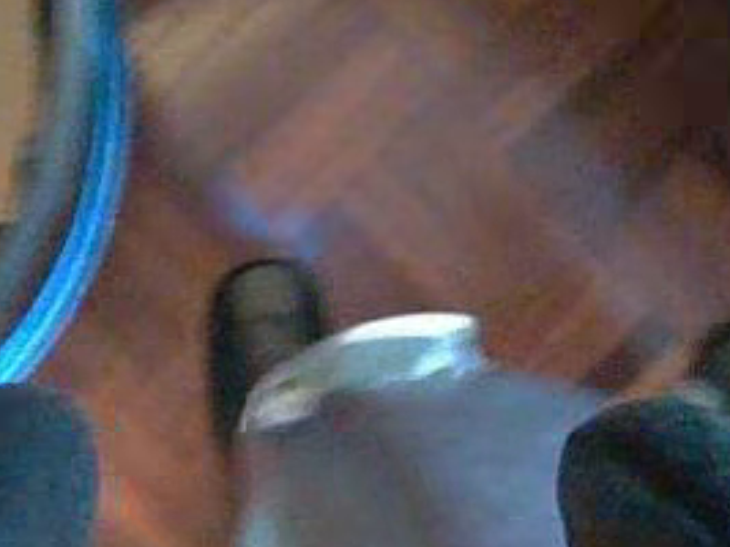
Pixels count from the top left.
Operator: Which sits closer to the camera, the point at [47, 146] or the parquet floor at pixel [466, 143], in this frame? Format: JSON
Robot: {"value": "point at [47, 146]"}
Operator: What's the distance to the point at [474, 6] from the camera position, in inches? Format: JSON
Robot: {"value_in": 24.1}
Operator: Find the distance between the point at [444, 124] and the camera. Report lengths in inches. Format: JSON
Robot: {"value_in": 24.2}
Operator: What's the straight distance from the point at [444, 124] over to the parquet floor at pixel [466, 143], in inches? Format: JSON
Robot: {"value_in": 0.6}
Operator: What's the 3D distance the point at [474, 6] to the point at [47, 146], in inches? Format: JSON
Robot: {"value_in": 13.5}
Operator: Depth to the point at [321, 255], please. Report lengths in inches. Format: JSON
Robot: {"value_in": 24.0}
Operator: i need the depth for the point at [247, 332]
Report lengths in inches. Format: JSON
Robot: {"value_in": 22.6}
